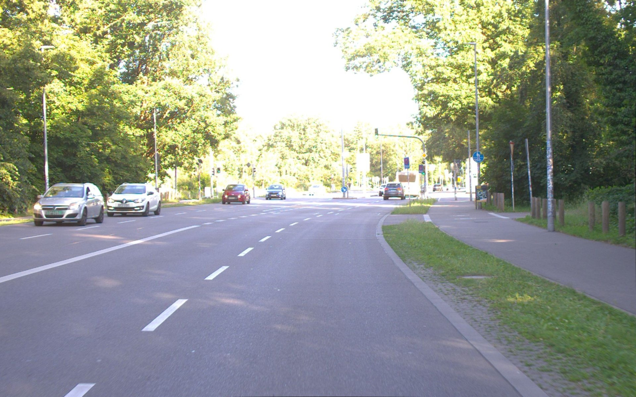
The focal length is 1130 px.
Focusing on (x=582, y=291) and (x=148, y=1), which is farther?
(x=148, y=1)

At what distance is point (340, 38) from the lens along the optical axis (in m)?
74.4

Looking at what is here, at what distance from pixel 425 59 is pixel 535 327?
61395mm

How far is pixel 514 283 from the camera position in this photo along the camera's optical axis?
16.2m

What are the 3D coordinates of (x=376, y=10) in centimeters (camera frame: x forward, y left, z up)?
(7378, -394, 1191)

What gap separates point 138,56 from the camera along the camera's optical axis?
78.9m

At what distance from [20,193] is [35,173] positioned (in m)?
1.93

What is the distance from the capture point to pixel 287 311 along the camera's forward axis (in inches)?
521

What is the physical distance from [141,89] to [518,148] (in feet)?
107

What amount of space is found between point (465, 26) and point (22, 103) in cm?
2921

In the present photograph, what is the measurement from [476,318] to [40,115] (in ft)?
194

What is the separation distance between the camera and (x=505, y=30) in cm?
7322

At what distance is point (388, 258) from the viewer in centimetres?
2271

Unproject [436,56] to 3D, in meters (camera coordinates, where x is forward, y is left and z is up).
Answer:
(72.46, -7.72, 8.77)

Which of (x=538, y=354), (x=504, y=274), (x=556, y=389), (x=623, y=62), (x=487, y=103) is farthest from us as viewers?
(x=487, y=103)

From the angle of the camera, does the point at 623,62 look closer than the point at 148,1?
Yes

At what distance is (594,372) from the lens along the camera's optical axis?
909 cm

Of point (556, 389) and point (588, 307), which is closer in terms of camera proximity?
point (556, 389)

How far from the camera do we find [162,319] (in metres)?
12.3

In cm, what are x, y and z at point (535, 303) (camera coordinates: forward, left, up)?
(1369, -265, -131)

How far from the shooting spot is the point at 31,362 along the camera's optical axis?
30.6 ft

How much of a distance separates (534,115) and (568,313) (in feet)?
144

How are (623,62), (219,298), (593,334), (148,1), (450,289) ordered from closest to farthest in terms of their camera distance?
(593,334) → (219,298) → (450,289) → (623,62) → (148,1)
